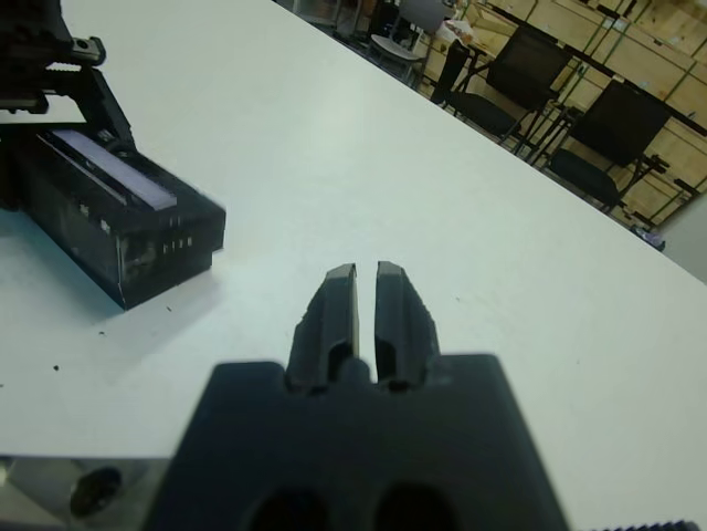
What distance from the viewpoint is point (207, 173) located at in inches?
9.64

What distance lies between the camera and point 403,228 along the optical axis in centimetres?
28.9

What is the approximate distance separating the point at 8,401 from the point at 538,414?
0.857ft

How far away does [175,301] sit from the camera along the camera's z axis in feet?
0.554

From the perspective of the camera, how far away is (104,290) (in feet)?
0.516

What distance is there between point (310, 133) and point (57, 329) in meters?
0.283

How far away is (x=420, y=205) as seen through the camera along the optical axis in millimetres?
328

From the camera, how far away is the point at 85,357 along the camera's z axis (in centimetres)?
13.7

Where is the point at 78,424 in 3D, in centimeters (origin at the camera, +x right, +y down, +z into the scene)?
(-10.9, 5.3, 12.2)

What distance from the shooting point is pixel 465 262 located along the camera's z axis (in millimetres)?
288

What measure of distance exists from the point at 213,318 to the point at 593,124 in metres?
2.433

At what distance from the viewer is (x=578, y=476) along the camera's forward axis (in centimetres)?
18.6

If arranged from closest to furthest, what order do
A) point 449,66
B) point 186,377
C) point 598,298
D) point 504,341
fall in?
1. point 186,377
2. point 504,341
3. point 598,298
4. point 449,66

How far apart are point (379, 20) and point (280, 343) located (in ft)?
12.681

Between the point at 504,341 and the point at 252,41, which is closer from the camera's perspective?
the point at 504,341

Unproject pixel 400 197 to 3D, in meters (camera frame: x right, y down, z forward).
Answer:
(0.035, -0.085, 0.322)

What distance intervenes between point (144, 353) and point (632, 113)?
2.486 metres

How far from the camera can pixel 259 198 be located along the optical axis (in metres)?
0.246

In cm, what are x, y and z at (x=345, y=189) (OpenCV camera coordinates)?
(-1.8, -8.5, 29.7)

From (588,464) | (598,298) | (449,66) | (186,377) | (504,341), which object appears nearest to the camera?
(186,377)

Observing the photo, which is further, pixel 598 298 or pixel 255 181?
pixel 598 298

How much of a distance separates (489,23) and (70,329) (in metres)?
3.037
